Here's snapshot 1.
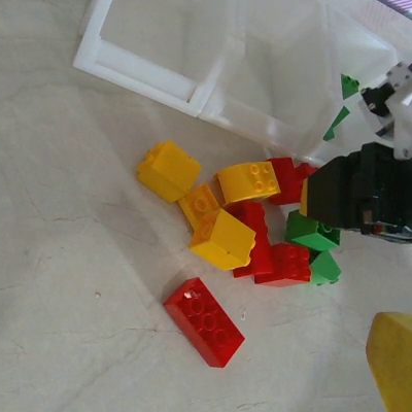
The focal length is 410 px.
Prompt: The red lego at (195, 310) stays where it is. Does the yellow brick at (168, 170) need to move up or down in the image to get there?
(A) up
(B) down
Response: B

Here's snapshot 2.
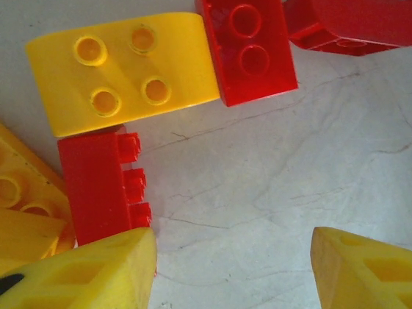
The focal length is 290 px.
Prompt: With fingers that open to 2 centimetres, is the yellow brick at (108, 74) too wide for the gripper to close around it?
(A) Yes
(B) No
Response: A

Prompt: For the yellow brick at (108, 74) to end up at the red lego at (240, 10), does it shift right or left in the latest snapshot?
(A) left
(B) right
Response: B

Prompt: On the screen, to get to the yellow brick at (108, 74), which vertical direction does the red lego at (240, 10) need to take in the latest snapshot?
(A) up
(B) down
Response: B

